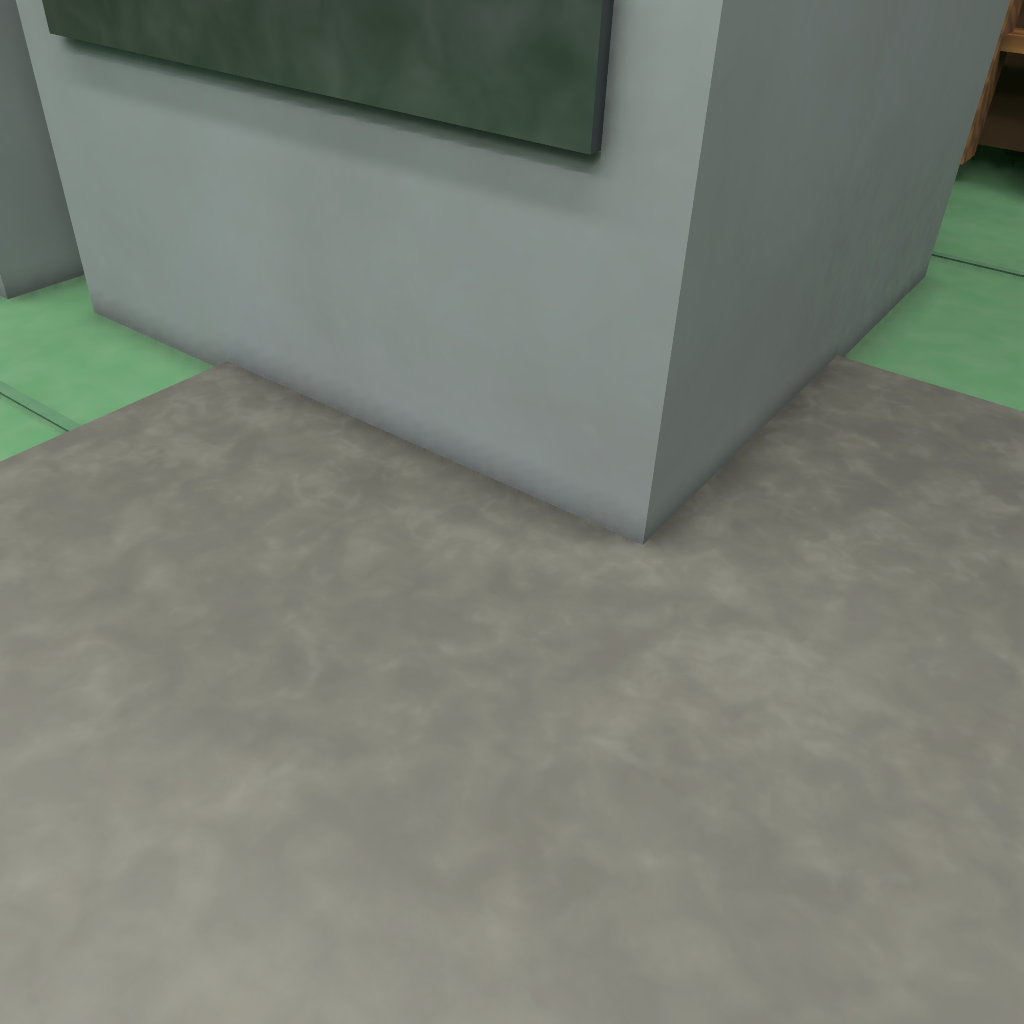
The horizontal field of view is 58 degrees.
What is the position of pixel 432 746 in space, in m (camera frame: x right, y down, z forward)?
(-0.056, 0.166, 0.650)

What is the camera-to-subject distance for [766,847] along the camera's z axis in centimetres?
59.3

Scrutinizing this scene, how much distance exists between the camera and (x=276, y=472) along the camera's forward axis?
0.922m

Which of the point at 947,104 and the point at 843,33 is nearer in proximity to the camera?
the point at 843,33

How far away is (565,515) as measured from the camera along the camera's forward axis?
87.8 cm

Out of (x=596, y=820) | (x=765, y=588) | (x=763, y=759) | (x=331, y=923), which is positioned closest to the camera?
(x=331, y=923)

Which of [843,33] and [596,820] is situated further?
[843,33]

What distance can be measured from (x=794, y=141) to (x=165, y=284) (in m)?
0.739

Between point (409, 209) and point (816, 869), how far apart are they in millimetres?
622

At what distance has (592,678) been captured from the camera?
708 mm

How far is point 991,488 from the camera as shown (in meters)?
0.940

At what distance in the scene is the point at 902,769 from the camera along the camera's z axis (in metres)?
0.647

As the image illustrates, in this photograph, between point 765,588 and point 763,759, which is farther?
point 765,588

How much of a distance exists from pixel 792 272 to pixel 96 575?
2.308ft

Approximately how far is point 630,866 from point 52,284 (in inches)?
46.22

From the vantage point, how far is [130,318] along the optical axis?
3.932 ft

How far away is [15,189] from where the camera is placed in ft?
4.021

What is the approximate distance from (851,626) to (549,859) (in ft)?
1.118

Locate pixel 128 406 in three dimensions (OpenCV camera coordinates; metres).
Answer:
(-0.423, -0.116, 1.017)

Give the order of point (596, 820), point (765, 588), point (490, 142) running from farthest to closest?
point (765, 588) → point (490, 142) → point (596, 820)

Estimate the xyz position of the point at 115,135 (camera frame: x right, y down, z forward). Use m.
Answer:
(-0.445, -0.423, 1.034)

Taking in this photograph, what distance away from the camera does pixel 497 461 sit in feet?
2.984

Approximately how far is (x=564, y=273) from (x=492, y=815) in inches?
16.82
